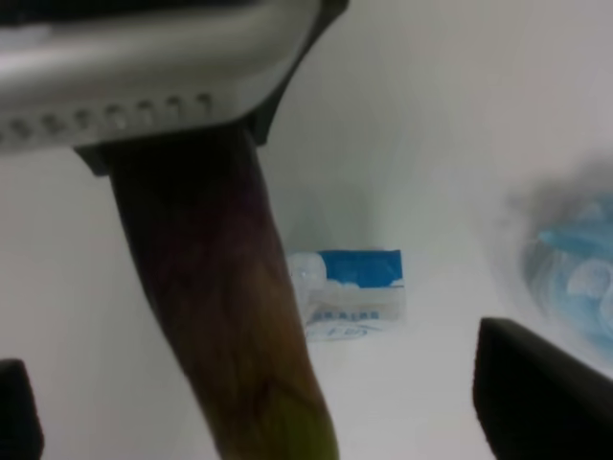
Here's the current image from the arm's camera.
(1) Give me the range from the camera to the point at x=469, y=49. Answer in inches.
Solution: The point at x=469, y=49 sits about 17.8 inches away.
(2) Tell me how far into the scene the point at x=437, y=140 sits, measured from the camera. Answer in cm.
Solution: I'd say 43.5 centimetres.
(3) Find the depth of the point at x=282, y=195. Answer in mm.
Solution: I'd say 412 millimetres.
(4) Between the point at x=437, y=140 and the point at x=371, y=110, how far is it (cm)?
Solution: I'd say 5.4 centimetres.
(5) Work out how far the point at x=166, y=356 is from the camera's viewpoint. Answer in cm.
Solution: The camera is 37.9 centimetres from the point at x=166, y=356.
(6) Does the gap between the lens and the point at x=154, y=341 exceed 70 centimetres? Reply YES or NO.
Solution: NO
